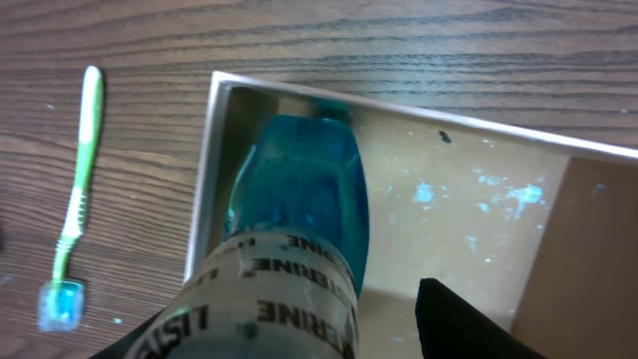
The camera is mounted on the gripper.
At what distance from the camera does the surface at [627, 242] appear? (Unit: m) 0.147
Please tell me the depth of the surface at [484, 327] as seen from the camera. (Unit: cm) 6.3
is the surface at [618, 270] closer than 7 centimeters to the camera no
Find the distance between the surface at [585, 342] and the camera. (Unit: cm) 16.0
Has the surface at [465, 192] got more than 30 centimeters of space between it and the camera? no
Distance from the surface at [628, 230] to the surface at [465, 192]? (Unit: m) 0.077
